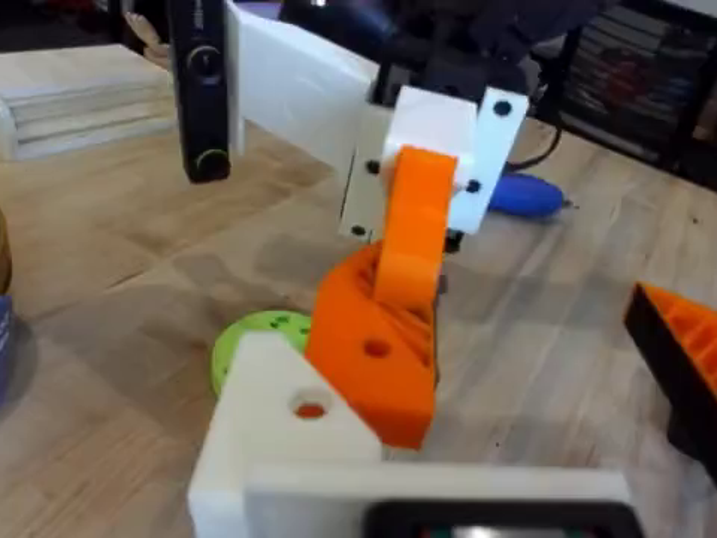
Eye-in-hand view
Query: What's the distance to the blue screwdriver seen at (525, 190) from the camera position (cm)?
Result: 58.6 centimeters
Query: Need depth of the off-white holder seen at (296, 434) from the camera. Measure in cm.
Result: 10.0 centimeters
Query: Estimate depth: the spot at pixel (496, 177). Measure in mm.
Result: 251 millimeters
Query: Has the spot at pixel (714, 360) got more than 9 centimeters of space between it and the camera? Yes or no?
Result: yes
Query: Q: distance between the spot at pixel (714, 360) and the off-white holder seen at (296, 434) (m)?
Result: 0.104 meters
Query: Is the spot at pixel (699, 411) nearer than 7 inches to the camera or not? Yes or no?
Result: yes
